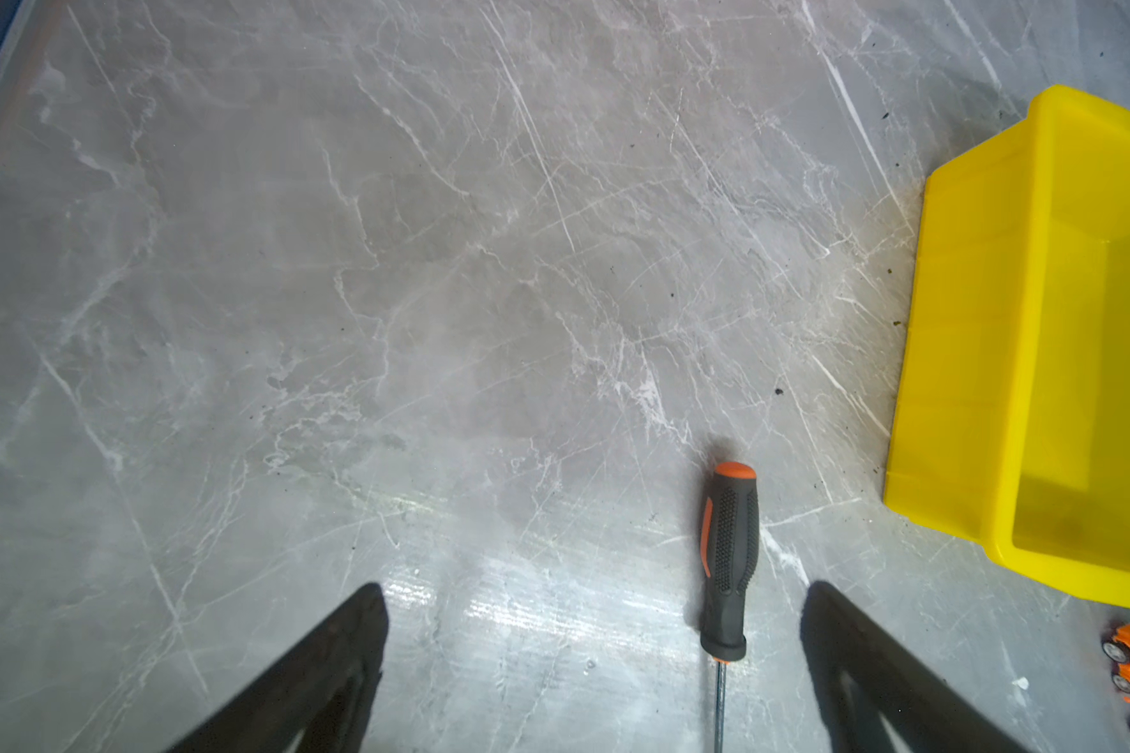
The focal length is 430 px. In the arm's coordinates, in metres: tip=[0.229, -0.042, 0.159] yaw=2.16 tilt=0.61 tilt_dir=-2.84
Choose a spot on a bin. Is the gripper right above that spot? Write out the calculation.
Bin: pixel (1057, 445)
Spot straight below the gripper: (545, 494)
Offset right in the picture ≈ 0.361 m
Offset up in the picture ≈ 0.017 m
Picture right, in the arm's axes = (cos(yaw), sin(yaw)) = (cos(2.16), sin(2.16)) = (-0.556, 0.831)
Picture up, in the arm's axes = (-sin(yaw), cos(yaw)) = (-0.831, -0.556)
Move = offset right * picture right + offset up * picture up = 0.361 * (-0.556, 0.831) + 0.017 * (-0.831, -0.556) = (-0.215, 0.291) m
Target = tip + move = (0.229, -0.042) + (-0.215, 0.291) = (0.014, 0.249) m
Length of the move = sqrt((-0.215)^2 + 0.291^2) = 0.362 m
Lined up (within 0.02 m)? 0.362 >= 0.02, so no
